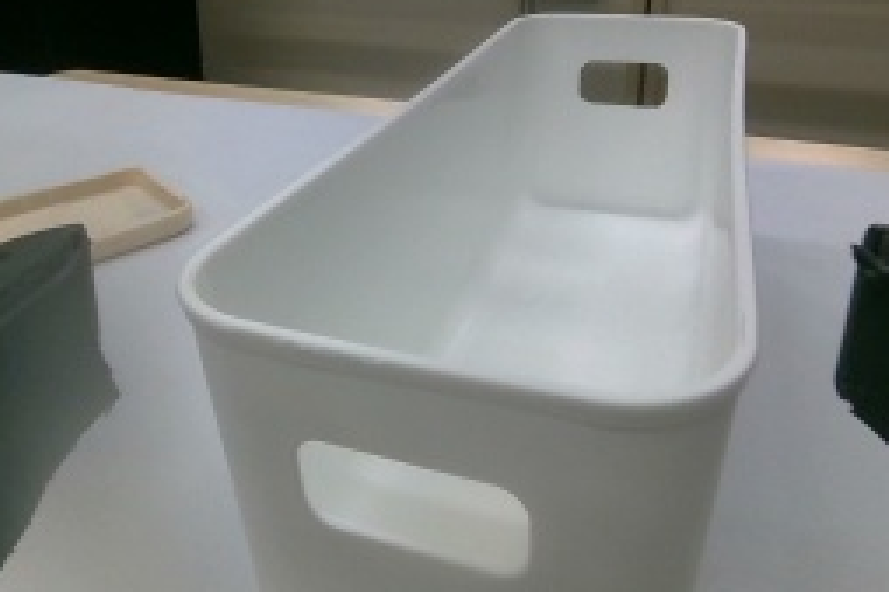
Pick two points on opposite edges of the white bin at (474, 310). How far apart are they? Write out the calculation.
Actual span ≈ 9.1 cm
Edges: (190, 317), (754, 317)
Span in the image = 754 − 190 = 564 px
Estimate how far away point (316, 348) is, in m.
0.119
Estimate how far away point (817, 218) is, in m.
0.360
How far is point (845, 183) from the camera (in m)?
0.392
